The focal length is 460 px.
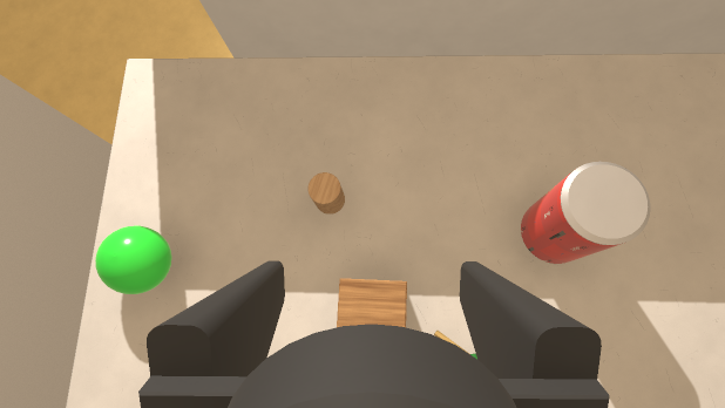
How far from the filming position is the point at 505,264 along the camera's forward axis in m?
0.456

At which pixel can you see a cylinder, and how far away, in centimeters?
(326, 192), 44.0 centimeters

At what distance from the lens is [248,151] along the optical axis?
0.504m

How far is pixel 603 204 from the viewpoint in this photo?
13.49 inches

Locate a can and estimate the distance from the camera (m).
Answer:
[587,213], 0.342 m

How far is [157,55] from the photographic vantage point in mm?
1329

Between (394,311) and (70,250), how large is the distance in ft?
2.032

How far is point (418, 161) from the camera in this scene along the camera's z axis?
1.605ft

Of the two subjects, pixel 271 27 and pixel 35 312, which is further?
pixel 271 27

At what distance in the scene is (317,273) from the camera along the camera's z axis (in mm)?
466

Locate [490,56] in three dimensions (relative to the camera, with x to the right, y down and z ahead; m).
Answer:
(0.145, -0.166, 0.515)

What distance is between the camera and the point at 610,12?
0.767 meters

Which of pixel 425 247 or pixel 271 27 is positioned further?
pixel 271 27

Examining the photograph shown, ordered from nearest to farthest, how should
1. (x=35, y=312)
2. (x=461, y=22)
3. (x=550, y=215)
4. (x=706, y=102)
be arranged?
(x=550, y=215)
(x=706, y=102)
(x=35, y=312)
(x=461, y=22)

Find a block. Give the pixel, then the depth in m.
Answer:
[372, 303], 0.396 m

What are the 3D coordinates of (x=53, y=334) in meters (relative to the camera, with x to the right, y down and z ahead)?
(-0.483, 0.204, 0.713)

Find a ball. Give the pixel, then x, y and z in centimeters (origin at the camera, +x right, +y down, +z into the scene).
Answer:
(133, 259), at (-20.9, 5.1, 41.7)

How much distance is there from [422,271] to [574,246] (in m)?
0.147

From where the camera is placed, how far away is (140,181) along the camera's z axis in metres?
0.504

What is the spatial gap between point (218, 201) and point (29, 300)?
1.312ft

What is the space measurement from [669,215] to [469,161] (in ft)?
0.671
